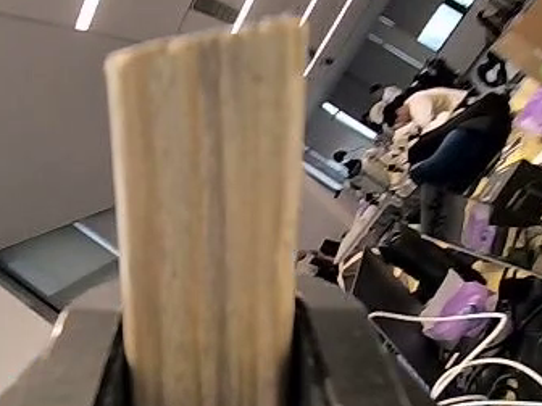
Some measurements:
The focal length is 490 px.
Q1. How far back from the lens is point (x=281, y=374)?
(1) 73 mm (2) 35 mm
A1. 1

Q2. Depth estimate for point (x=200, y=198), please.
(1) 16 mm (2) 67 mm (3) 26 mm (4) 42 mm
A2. 2

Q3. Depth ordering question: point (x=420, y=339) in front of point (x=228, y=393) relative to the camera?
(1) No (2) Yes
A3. 1

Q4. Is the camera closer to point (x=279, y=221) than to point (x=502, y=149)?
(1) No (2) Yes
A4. 2

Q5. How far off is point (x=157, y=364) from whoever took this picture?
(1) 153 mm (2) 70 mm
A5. 2

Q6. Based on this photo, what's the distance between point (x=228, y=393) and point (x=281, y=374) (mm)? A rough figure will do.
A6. 9 mm.

